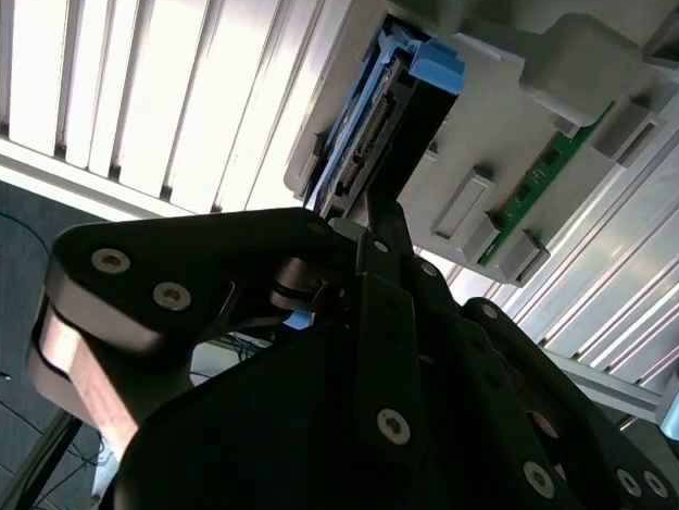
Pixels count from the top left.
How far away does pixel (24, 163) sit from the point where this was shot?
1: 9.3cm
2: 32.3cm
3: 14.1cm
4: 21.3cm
2: 32.3cm
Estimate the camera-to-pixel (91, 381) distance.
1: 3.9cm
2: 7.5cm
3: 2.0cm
2: 7.5cm
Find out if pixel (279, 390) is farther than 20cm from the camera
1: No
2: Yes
1: No
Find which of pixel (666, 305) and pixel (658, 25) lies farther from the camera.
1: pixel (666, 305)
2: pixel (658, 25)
1: pixel (666, 305)
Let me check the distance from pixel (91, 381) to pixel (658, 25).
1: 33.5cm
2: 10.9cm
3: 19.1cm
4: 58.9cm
1: 33.5cm
